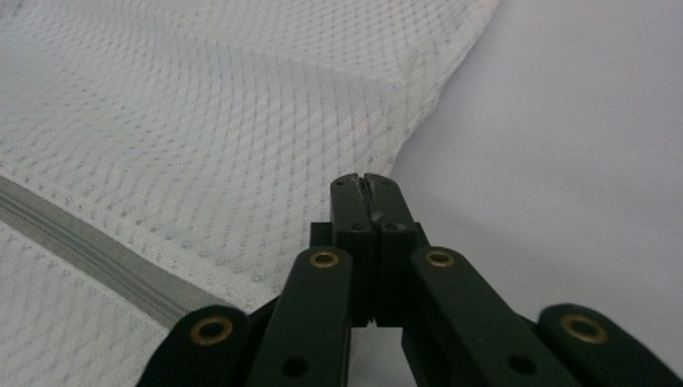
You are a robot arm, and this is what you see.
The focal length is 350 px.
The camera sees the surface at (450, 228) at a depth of 13.9 cm.
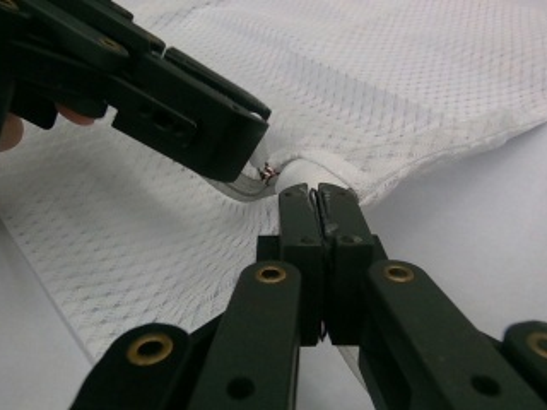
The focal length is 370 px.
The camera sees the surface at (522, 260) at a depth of 14.5 cm.
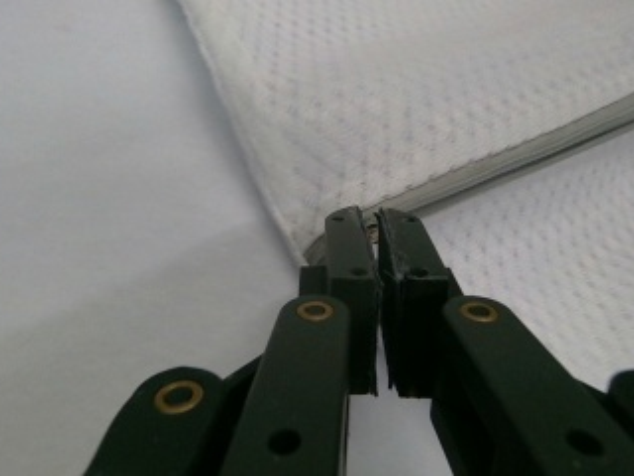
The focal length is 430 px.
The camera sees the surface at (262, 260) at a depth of 11.2 cm.
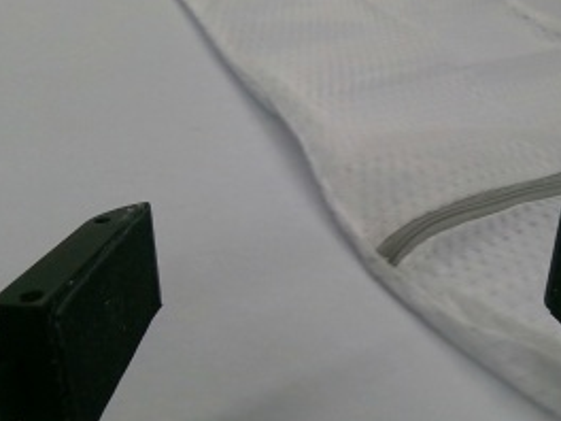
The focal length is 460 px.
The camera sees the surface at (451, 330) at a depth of 16.6 cm.
